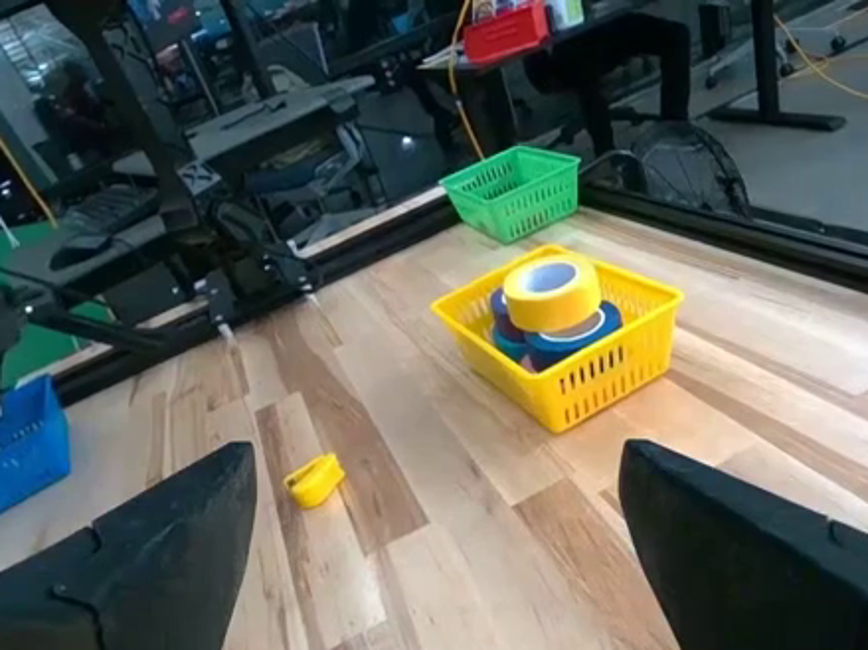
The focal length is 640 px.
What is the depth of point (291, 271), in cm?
76.2
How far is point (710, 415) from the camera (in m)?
0.370
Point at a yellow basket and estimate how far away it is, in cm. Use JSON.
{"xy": [562, 394], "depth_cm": 38.3}
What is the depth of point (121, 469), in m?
0.574
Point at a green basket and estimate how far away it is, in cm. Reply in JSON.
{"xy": [515, 194], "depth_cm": 66.3}
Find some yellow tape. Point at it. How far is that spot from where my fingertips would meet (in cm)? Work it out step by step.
Where the fingertips would meet: pixel (447, 465), depth ≈ 10.9 cm
Yellow tape: pixel (548, 285), depth ≈ 42.9 cm
Ahead = object depth - fingertip depth = 42.9 - 10.9 = 32.0 cm
Right of the fingertips ≈ 9.9 cm
Down from the fingertips ≈ -6.6 cm
Distance = sqrt(ahead^2 + right^2 + down^2) = sqrt(32.0^2 + 9.9^2 + (-6.6)^2) = 34.1 cm
